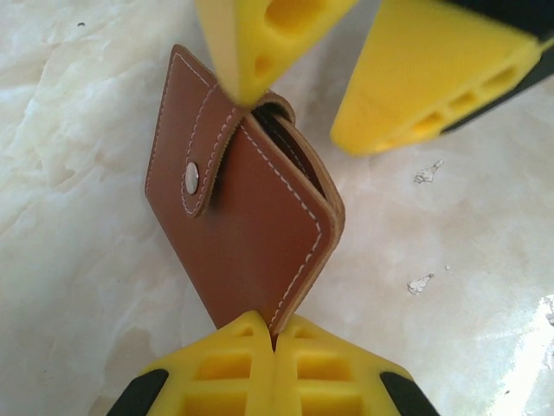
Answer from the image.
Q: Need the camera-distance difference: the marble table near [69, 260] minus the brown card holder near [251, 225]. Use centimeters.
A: 7.2 cm farther.
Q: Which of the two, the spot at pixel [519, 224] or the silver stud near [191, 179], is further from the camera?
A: The spot at pixel [519, 224] is further away.
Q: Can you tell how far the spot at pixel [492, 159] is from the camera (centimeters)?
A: Roughly 15.9 cm.
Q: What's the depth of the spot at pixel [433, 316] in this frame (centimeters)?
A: Roughly 13.9 cm from the viewpoint.
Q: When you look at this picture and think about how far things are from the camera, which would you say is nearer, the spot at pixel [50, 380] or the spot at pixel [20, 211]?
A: Closer: the spot at pixel [50, 380]
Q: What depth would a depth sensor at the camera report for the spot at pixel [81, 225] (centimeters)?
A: The depth is 17.1 cm.
